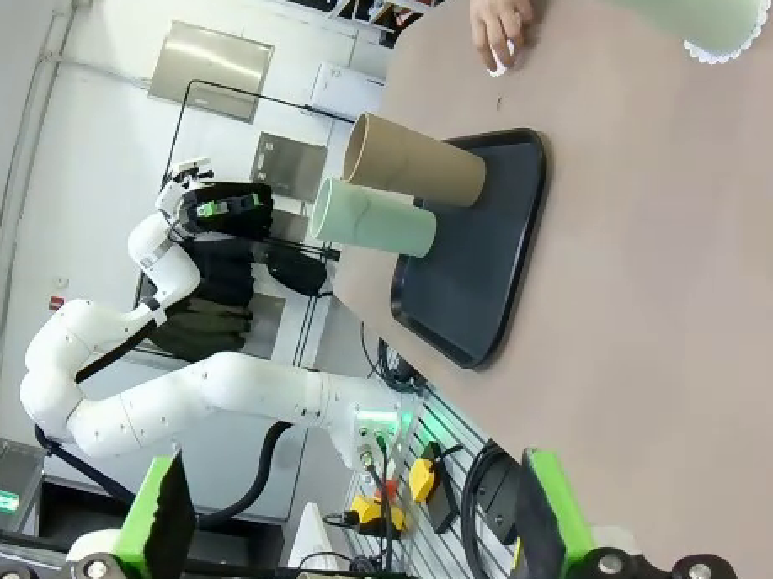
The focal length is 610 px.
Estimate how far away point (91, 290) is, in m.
4.308
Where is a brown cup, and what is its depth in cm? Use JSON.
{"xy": [393, 157], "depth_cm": 66.4}
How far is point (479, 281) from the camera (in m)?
0.673
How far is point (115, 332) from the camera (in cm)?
115.9
